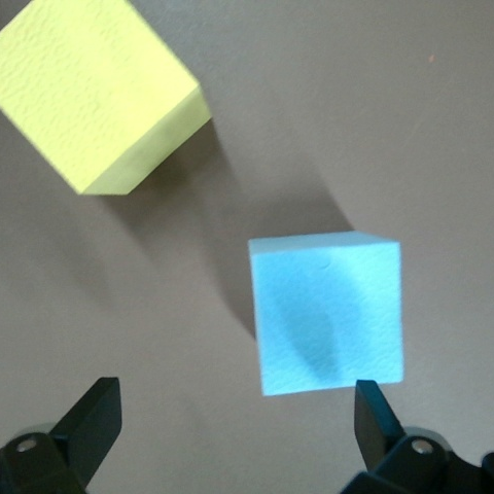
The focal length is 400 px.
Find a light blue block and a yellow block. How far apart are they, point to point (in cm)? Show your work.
Light blue block: at (326, 314), depth ~ 16.1 cm
Yellow block: at (85, 89), depth ~ 14.4 cm
Gap in the image plane ~ 12.3 cm
Depth gap = 16.1 - 14.4 = 1.7 cm
Distance = sqrt(gap in the image plane**2 + depth gap**2) = sqrt(12.3**2 + 1.7**2) = 12.4 cm
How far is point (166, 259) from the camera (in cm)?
21.6
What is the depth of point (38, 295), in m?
0.215
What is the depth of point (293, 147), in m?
0.212
